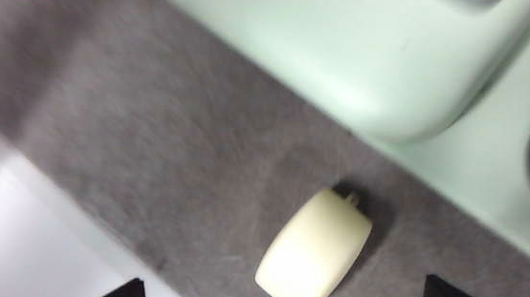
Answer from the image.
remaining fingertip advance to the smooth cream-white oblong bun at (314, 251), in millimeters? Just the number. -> 73
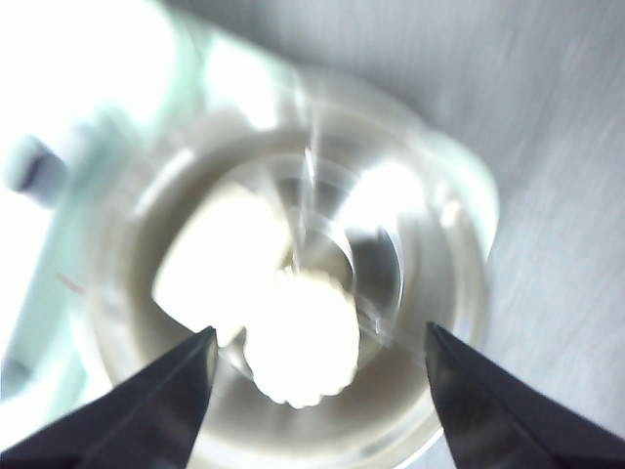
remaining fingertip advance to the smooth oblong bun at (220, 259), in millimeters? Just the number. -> 59
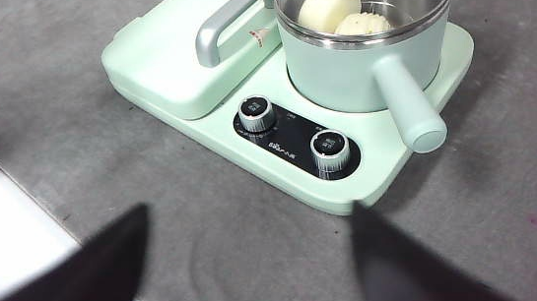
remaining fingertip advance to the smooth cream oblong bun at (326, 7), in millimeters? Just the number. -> 327
